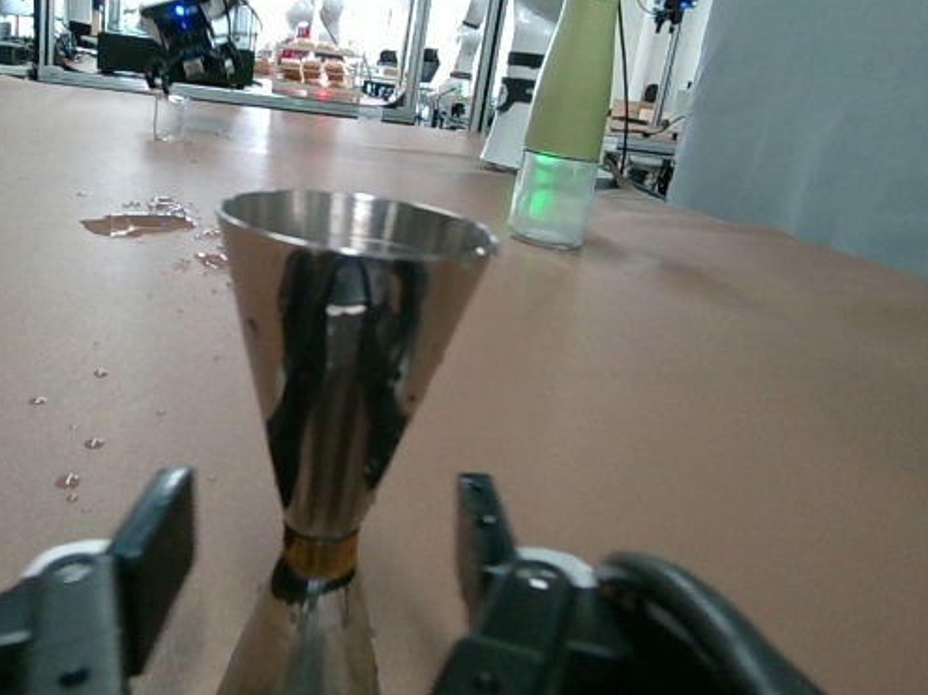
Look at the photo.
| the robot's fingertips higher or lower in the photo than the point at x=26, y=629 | Higher. |
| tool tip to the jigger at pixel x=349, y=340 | 2.4 in. |
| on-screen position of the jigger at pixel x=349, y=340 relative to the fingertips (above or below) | Above. |
